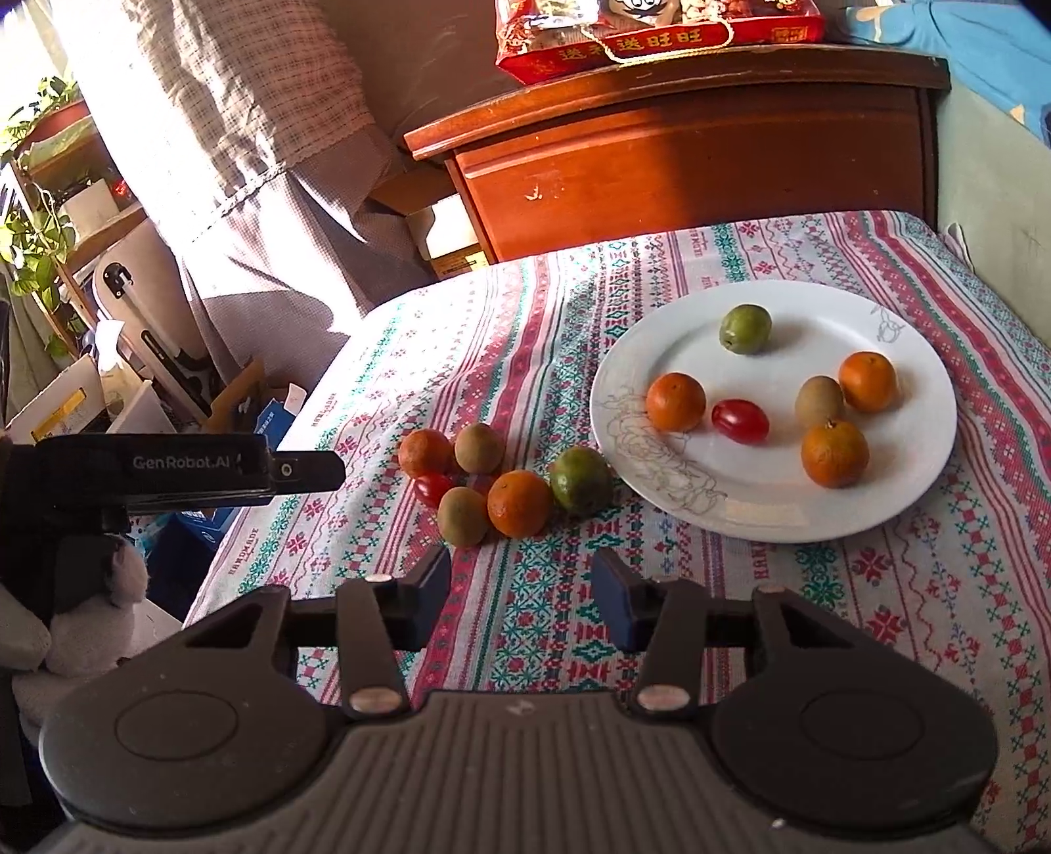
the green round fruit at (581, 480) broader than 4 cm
Nope
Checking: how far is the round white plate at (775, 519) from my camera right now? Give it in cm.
17.9
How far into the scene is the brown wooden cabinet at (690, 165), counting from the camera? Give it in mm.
347
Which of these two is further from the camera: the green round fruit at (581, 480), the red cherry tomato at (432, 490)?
red cherry tomato
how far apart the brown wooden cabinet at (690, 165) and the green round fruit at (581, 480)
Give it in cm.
30.3
